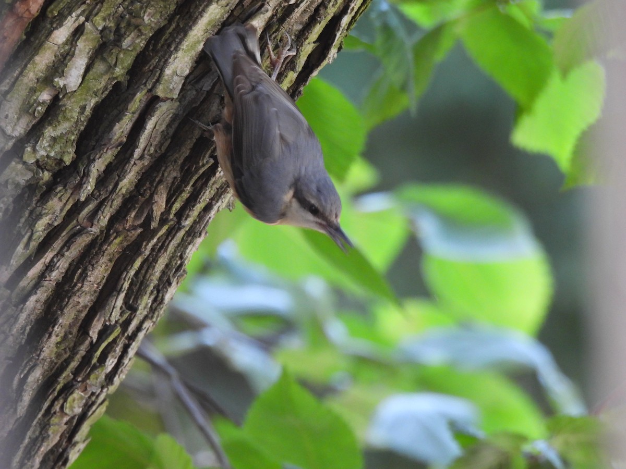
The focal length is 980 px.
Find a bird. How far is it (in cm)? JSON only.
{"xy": [269, 143], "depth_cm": 47.4}
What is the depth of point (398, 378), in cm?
66.1
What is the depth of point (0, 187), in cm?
37.1
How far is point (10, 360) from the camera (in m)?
0.389
